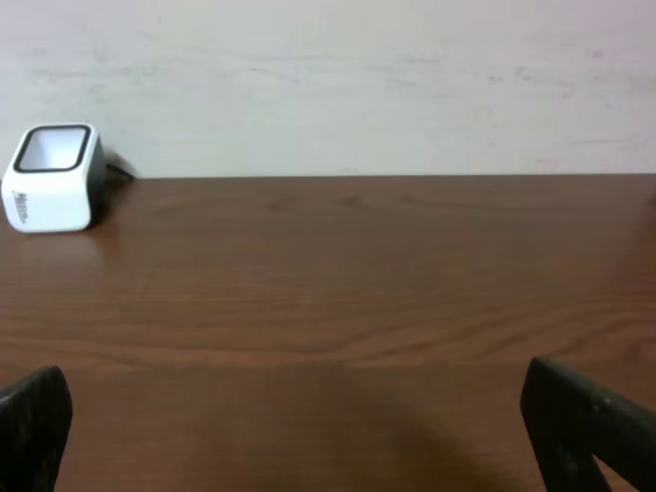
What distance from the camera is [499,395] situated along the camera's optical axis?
307 mm

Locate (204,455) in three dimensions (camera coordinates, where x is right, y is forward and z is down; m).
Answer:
(-0.073, 0.254, 0.123)

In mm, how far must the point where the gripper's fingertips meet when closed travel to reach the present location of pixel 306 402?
209

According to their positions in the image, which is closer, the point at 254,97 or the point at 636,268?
the point at 636,268

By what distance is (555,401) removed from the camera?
88mm

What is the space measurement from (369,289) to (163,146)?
1.163ft

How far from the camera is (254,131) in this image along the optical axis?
0.58 m

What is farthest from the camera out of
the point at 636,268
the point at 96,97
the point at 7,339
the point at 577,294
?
the point at 96,97

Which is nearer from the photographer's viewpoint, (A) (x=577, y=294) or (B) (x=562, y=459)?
(B) (x=562, y=459)

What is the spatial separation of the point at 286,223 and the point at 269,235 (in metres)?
0.03

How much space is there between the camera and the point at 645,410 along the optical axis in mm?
74

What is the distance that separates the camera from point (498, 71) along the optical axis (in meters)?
0.57

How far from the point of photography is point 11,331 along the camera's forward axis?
0.33 meters

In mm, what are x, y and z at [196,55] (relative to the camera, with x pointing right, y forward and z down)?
(-161, 524, -232)

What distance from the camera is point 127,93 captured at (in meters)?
0.54

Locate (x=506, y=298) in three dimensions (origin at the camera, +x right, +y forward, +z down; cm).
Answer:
(15.4, 40.0, 4.6)

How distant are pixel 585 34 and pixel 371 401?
531 millimetres

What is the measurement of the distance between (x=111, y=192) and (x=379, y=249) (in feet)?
1.16

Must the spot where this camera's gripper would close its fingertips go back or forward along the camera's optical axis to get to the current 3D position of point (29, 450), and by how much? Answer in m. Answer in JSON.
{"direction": "back", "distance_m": 0.020}

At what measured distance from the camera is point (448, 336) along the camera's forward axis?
35.5cm

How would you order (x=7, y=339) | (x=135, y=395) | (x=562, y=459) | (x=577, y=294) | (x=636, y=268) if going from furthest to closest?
(x=636, y=268), (x=577, y=294), (x=7, y=339), (x=135, y=395), (x=562, y=459)

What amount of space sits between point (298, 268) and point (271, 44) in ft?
0.94

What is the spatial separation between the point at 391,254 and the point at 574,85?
36.0 centimetres

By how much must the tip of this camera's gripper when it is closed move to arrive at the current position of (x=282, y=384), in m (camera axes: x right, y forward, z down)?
(-0.023, 0.210, 0.061)

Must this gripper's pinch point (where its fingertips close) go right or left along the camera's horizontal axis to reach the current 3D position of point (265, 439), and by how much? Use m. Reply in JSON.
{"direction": "left", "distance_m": 0.029}

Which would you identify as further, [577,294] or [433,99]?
[433,99]

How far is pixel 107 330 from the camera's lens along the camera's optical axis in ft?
1.11
